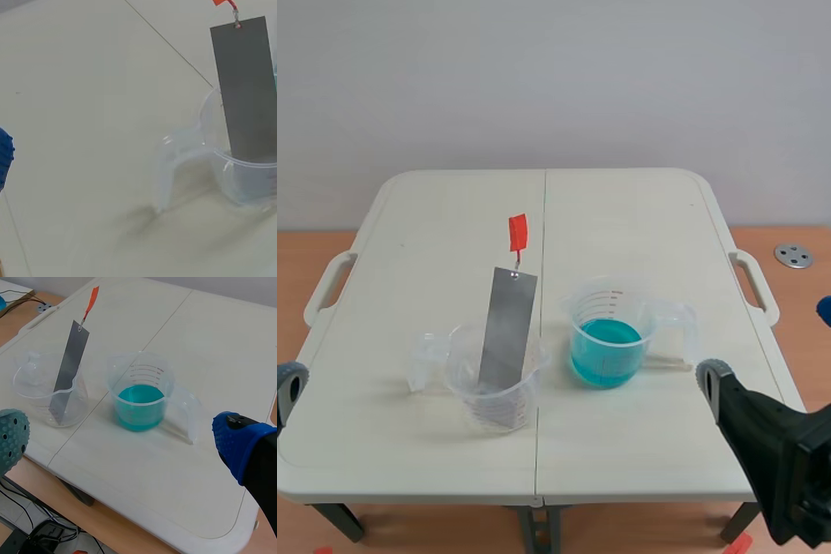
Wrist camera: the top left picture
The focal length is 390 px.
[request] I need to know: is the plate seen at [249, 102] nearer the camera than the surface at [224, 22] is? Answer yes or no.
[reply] yes
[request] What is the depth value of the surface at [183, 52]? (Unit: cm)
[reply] 48.0 centimeters
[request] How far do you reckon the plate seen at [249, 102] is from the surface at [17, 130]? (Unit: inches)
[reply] 10.1 inches
